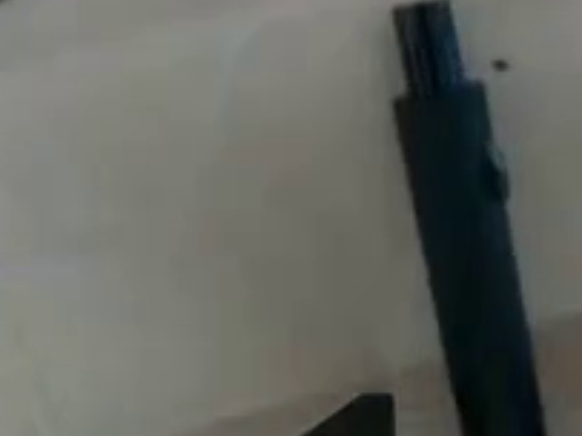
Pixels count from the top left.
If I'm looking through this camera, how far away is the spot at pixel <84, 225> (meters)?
Maybe 0.112 meters.

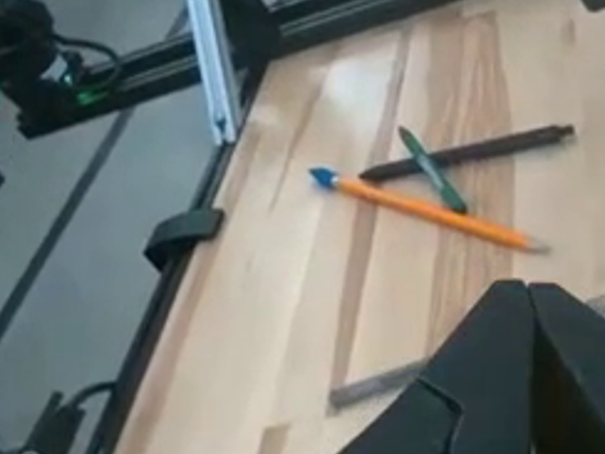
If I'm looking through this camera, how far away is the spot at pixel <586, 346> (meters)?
Maybe 0.081 meters.

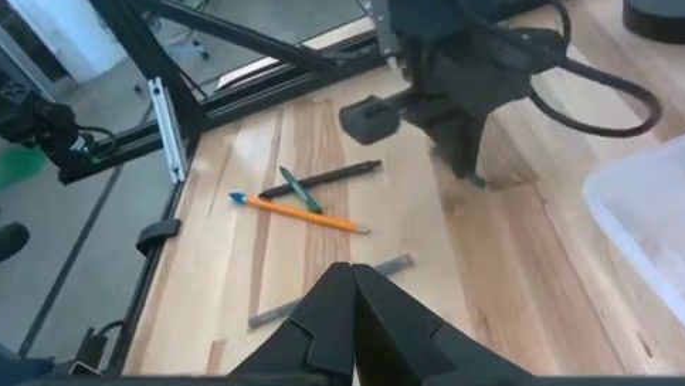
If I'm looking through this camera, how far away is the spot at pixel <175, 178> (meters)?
Maybe 0.629 meters.

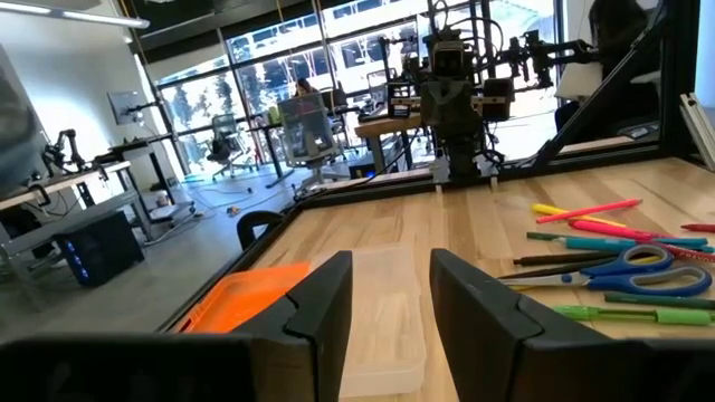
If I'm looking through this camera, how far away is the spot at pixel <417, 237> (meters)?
Maybe 0.560 meters.

